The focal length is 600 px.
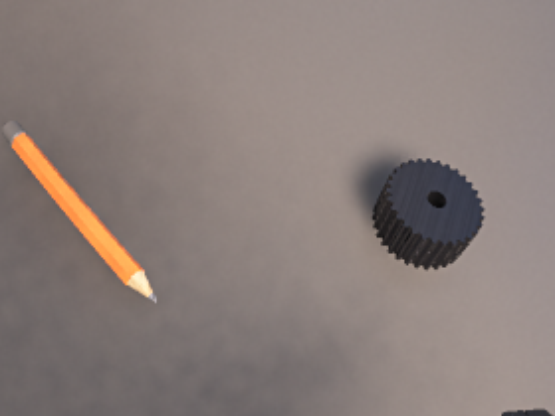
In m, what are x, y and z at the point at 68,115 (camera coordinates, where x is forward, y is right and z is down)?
(0.223, -0.081, -0.037)

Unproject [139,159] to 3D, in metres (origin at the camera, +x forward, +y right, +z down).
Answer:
(0.216, -0.050, -0.018)

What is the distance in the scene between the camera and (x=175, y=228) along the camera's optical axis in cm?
20.2

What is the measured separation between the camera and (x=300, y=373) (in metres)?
0.18

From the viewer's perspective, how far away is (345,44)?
272 mm

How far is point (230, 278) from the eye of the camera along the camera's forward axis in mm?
194

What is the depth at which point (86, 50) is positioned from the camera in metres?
0.25

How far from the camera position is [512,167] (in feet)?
0.80

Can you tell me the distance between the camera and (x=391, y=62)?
0.27 meters

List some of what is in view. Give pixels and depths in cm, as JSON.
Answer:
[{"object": "pencil", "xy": [78, 210], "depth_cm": 19.2}, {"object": "gear", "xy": [425, 224], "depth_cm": 19.7}]

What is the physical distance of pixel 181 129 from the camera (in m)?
0.23
